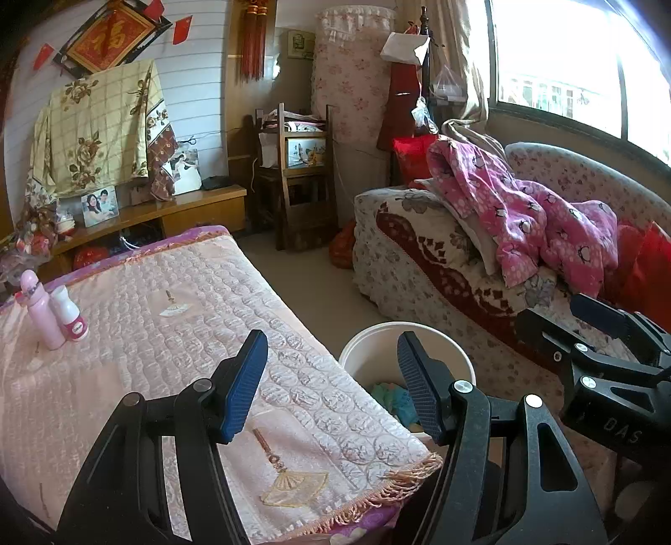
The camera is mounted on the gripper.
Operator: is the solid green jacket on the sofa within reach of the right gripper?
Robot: The clothing on the sofa isn't solid green, it's pink with a pattern.
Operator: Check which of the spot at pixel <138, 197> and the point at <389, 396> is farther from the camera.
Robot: spot at pixel <138, 197>
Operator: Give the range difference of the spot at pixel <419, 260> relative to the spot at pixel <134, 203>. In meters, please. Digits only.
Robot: -0.483
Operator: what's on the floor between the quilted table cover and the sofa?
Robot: It's a white bin with some bluish-green material inside.
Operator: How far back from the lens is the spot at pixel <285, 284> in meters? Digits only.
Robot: 1.323
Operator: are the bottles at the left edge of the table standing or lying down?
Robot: standing upright
